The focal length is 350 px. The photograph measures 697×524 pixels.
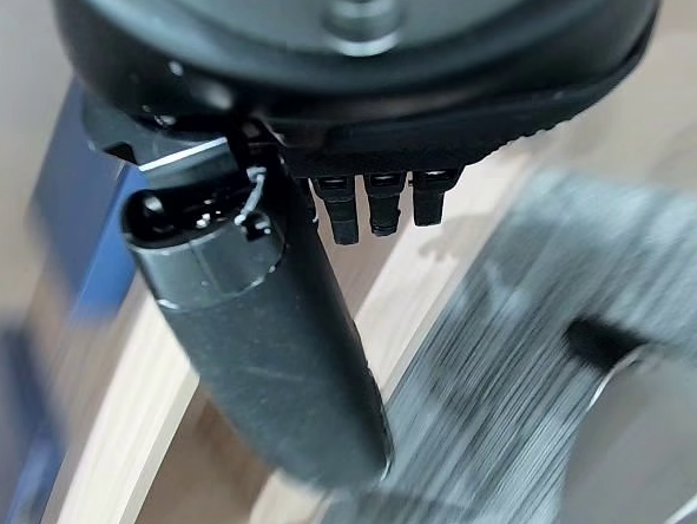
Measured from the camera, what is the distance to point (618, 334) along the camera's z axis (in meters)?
0.57

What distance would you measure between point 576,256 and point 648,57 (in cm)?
32.8

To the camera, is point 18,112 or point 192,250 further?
point 18,112

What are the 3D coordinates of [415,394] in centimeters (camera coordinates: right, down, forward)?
(13.2, 26.2, 70.6)

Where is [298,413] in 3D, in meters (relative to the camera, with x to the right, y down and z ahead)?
(-0.010, 0.030, 0.069)

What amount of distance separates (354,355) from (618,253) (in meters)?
0.66

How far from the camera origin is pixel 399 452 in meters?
0.72

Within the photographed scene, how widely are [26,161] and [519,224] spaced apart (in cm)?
68.8

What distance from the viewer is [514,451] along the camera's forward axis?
63.6cm

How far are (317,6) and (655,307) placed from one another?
707 millimetres

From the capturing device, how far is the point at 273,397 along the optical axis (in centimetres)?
6.7

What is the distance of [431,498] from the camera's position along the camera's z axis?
693mm

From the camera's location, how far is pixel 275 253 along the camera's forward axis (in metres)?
0.06

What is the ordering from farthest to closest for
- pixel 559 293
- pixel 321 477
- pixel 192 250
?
pixel 559 293
pixel 321 477
pixel 192 250

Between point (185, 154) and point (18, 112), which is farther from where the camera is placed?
point (18, 112)

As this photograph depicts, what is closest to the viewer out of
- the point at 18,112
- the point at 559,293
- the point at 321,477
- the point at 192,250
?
the point at 192,250

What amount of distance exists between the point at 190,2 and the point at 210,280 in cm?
3.6

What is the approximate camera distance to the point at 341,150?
6.1cm

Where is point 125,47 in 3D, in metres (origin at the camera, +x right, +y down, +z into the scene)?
(-0.027, -0.025, 0.042)

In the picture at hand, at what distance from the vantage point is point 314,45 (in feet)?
0.14

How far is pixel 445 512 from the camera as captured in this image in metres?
0.68

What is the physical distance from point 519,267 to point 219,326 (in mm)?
655

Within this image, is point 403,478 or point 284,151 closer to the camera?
point 284,151
